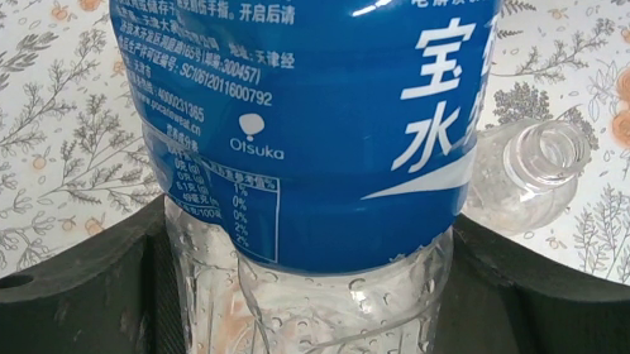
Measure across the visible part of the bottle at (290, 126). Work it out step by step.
True span ≈ 5.2 cm
Endpoints: (144, 126), (472, 126)
Apparent span = 472 − 144 = 328 px
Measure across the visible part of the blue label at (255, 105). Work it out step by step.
True span ≈ 5.4 cm
Endpoints: (134, 98), (475, 120)
Apparent span = √((475 − 134)² + (120 − 98)²) = 342 px
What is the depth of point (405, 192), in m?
0.073
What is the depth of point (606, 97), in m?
0.414
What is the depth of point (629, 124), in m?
0.406
